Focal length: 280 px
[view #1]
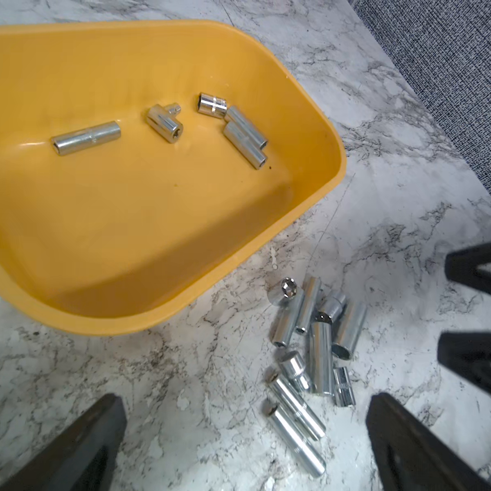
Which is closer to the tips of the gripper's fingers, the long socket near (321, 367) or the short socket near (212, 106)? the long socket
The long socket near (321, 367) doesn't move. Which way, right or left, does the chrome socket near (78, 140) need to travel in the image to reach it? right
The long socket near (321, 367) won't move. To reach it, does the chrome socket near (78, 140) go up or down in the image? down
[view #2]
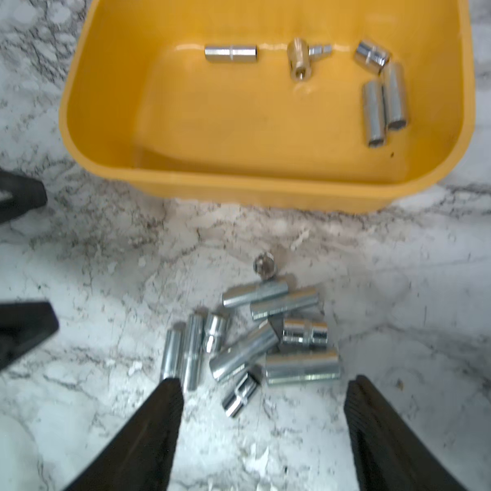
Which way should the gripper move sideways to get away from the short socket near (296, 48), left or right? left
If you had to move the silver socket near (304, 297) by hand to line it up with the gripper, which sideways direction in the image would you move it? left
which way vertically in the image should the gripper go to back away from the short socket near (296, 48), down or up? down
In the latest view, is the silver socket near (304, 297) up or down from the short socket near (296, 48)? down
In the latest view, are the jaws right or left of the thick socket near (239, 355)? right
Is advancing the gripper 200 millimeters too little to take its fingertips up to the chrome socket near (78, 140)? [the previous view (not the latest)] no
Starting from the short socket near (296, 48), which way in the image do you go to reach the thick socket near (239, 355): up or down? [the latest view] down
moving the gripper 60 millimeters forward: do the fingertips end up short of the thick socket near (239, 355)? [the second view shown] yes
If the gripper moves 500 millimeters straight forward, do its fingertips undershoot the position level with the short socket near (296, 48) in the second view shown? no
